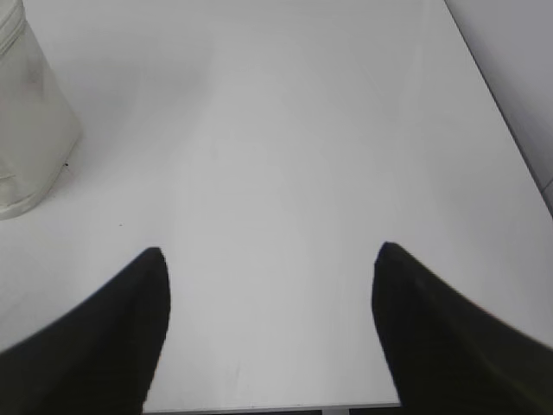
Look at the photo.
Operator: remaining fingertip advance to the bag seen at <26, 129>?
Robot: About 21.8 cm
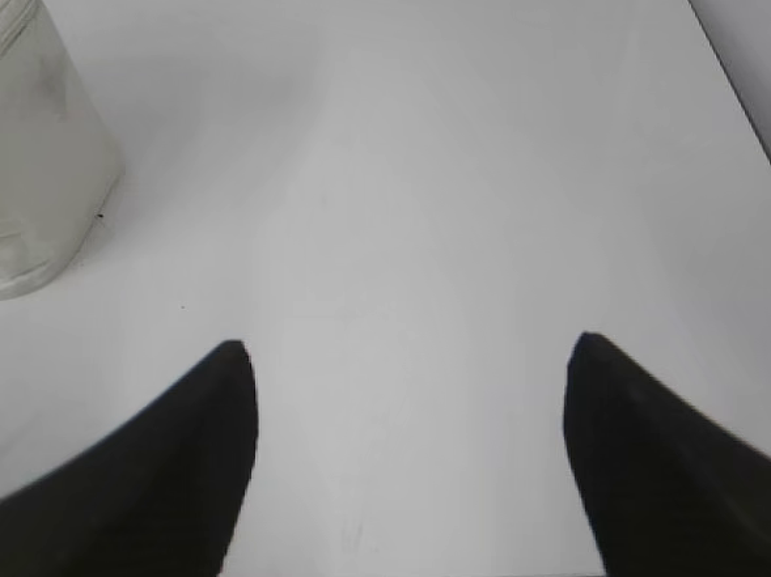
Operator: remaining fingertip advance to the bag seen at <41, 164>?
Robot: About 21.8 cm
